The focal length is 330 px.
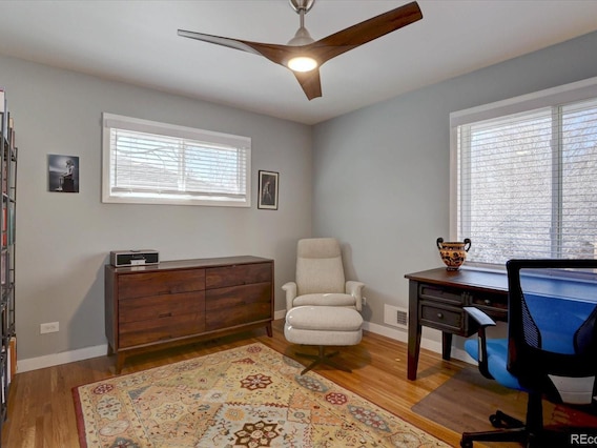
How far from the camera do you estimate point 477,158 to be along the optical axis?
114 inches

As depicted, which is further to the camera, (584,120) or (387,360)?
(387,360)

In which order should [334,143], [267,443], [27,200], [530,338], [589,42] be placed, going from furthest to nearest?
[334,143] → [27,200] → [589,42] → [267,443] → [530,338]

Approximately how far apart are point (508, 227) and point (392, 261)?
3.76 ft

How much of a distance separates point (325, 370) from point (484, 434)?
1.25m

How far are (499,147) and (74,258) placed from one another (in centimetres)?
379

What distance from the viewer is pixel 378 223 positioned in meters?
3.63

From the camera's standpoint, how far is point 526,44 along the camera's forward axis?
7.95 feet

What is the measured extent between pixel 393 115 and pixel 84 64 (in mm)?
2882

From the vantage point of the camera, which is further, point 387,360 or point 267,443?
point 387,360

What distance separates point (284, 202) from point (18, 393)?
3002 millimetres

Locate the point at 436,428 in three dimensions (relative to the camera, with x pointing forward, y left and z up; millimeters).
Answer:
(1955, -825, -1219)

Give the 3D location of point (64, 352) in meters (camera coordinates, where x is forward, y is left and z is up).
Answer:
(2.88, 2.02, -1.11)

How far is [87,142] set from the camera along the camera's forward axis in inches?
117

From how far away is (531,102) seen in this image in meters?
2.53

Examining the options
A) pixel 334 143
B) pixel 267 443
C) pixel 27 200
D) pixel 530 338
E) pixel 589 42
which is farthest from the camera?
pixel 334 143

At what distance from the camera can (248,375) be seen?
8.61 feet

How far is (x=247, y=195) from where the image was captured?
3.92 metres

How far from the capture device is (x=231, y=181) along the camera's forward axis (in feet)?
12.6

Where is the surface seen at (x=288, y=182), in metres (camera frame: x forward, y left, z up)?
(4.30, 0.13, 0.54)

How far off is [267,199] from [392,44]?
223 centimetres

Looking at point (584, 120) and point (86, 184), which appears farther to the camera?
point (86, 184)

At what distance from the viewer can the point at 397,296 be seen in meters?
3.44
